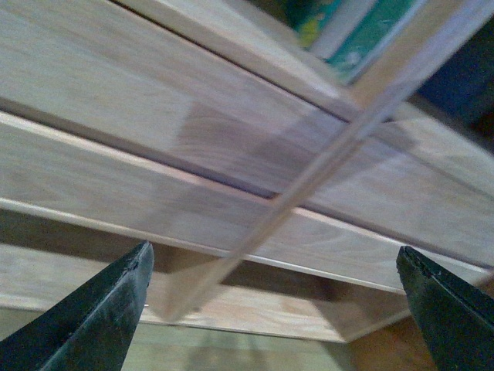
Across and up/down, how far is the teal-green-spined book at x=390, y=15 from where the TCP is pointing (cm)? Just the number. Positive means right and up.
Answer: (14.6, 6.7)
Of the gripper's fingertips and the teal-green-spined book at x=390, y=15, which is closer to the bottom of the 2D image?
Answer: the gripper's fingertips
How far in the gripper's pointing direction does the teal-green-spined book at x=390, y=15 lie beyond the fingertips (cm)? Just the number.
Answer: 30.1
